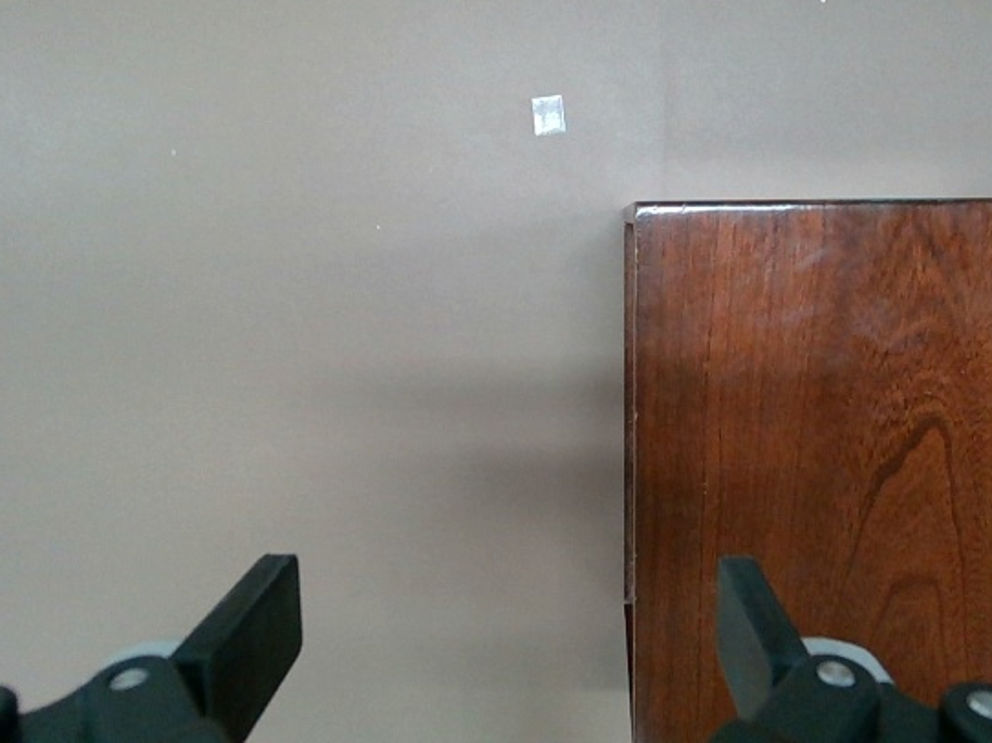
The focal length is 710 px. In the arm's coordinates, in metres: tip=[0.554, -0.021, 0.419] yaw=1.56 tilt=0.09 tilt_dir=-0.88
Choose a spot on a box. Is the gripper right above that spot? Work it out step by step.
Box: at (877, 452)
Where the gripper would land: (579, 310)
Gap right in the picture ~ 0.166 m
Gap up in the picture ~ -0.047 m
Picture right, in the arm's axes = (cos(yaw), sin(yaw)) = (cos(1.56), sin(1.56)) = (0.011, 1.000)
Picture up, in the arm's axes = (-sin(yaw), cos(yaw)) = (-1.000, 0.011)
Move = gap right * picture right + gap up * picture up = 0.166 * (0.011, 1.000) + (-0.047) * (-1.000, 0.011) = (0.049, 0.165) m
Target = tip + move = (0.554, -0.021) + (0.049, 0.165) = (0.603, 0.144) m
Distance to move = sqrt(0.049**2 + 0.165**2) = 0.172 m
Lined up (within 0.02 m)? 0.172 >= 0.02, so no
